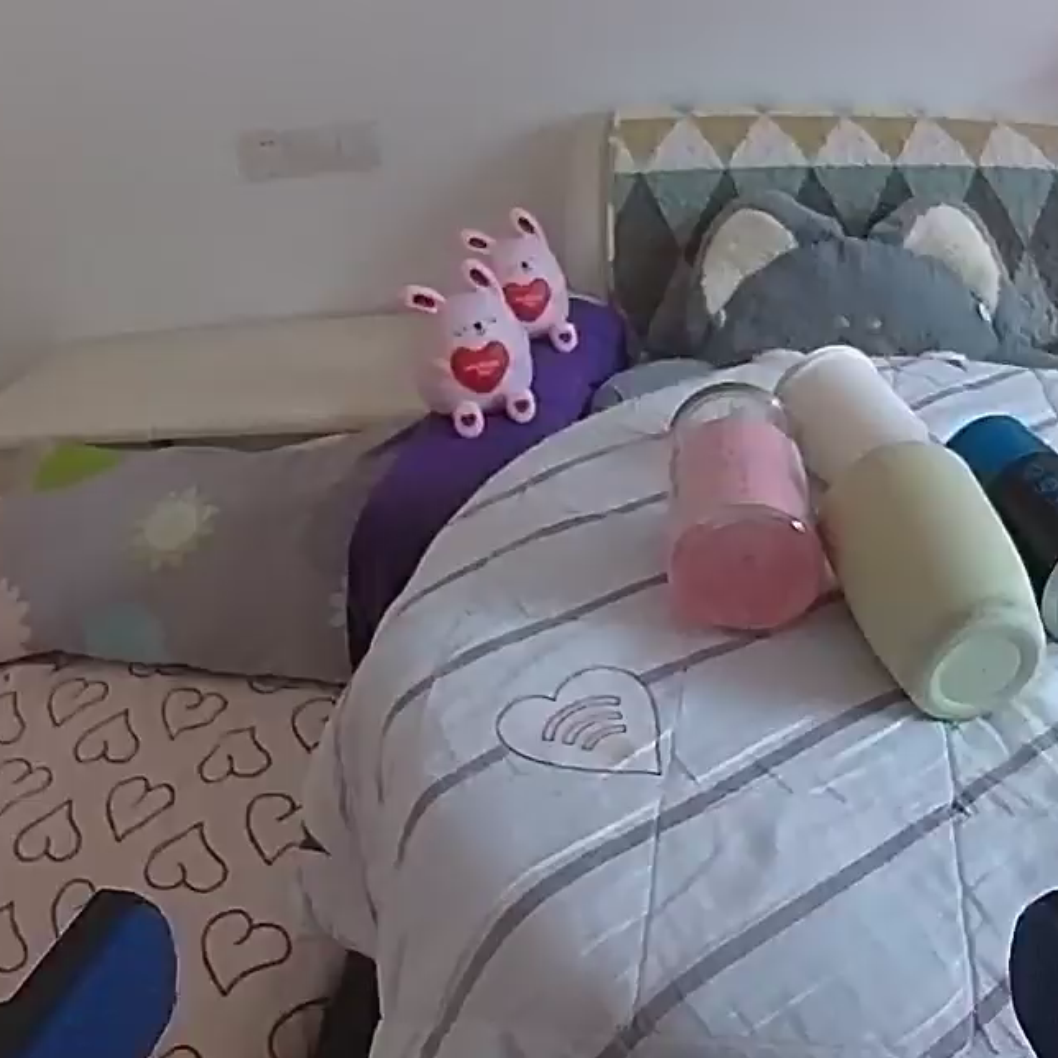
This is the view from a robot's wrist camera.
- Point to the striped quilt, then give the depth in meters.
- (774, 841), 0.343 m
- Point to the pink cup, then give the depth in meters.
- (741, 529), 0.419 m
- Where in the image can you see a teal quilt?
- not found
- How far into the scene is the dark can, counting from the camera?
- 0.400 m
- At which pixel can you see a pale green bottle, and how far away, in meters?
- (914, 546), 0.387 m
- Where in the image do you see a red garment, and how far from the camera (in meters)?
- no red garment visible
